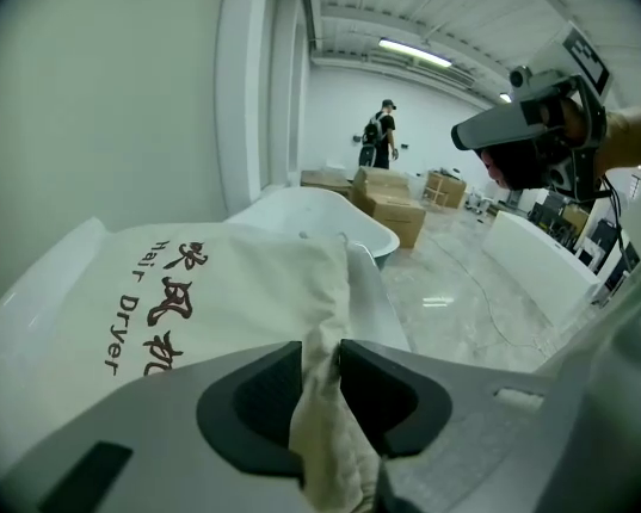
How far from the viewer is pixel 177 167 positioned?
0.569m

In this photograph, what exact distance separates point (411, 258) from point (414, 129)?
349.3 cm

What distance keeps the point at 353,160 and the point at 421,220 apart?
9.130ft

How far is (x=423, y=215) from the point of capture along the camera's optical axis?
1642 mm

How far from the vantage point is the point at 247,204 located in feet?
3.452

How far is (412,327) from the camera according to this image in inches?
45.01

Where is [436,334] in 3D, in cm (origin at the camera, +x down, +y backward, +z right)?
(55.8, -109.3, 81.4)

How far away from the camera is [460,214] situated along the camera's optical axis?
324.4 cm

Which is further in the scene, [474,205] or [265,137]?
[474,205]

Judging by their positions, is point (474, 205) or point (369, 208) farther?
point (474, 205)

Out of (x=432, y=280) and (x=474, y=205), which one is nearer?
(x=432, y=280)

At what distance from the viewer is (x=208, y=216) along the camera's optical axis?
860 mm

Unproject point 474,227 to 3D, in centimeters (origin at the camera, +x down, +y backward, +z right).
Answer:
(-53.8, -277.3, 291.2)

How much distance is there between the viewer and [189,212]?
69.5cm

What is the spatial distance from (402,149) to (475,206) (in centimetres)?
229.1

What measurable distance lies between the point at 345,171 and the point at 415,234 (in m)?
2.429

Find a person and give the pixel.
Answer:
(383, 135)

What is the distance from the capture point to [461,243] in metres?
2.175
